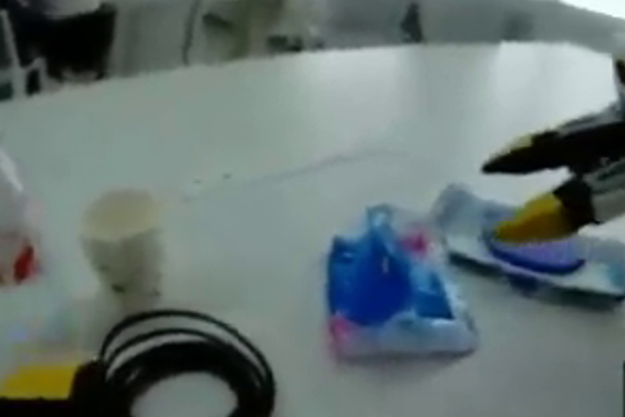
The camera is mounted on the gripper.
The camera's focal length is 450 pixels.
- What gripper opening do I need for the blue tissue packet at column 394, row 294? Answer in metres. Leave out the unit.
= 0.102
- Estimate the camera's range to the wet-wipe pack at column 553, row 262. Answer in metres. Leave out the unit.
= 0.374
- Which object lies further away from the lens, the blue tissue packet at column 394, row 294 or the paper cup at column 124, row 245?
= blue tissue packet
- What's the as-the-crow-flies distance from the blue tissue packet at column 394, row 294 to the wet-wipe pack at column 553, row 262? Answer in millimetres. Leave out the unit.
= 158
